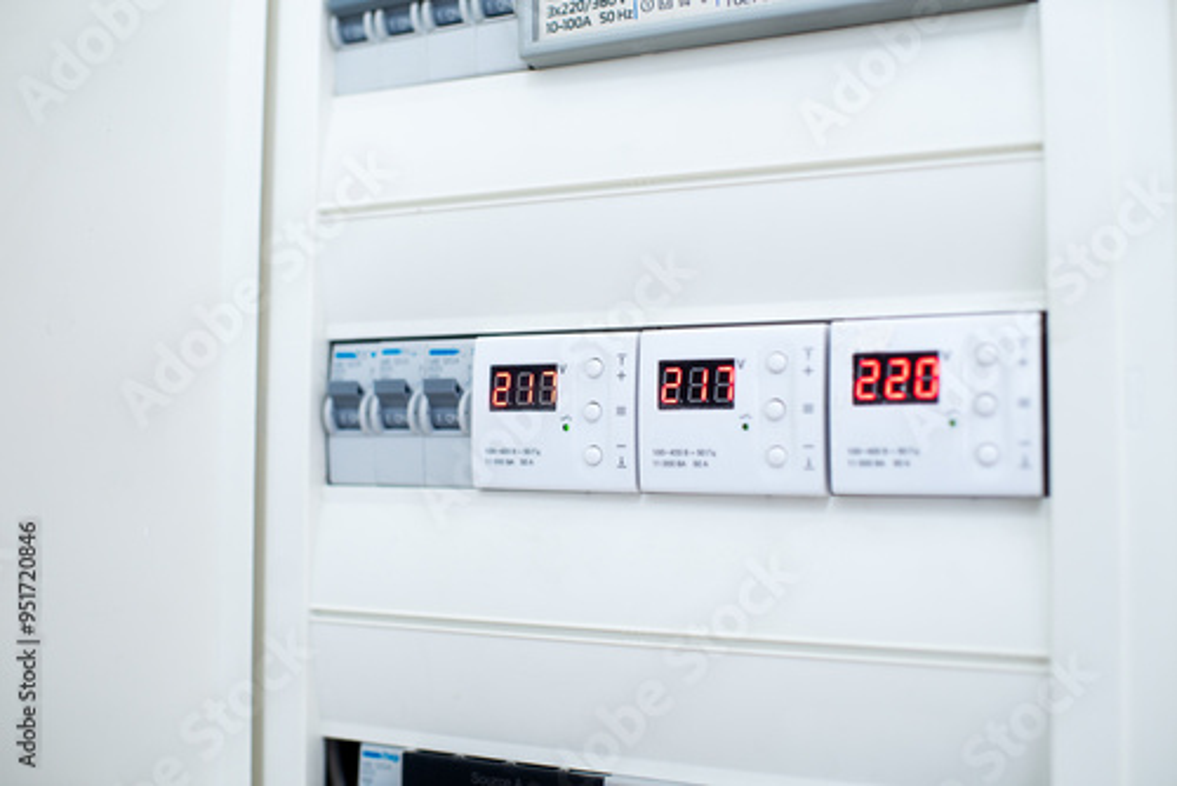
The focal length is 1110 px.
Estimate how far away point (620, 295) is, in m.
0.307
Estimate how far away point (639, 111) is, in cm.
30.6
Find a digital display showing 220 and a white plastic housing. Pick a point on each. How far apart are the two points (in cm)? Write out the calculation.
Digital display showing 220: pixel (895, 380), depth ≈ 28.1 cm
White plastic housing: pixel (952, 424), depth ≈ 27.6 cm
Difference in the image plane ≈ 1.7 cm
Depth difference = 28.1 − 27.6 = 0.5 cm
Straight-line distance = √(difference in the image plane² + depth difference²) = √(1.7² + 0.5²) = 1.8 cm
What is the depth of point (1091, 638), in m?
0.262
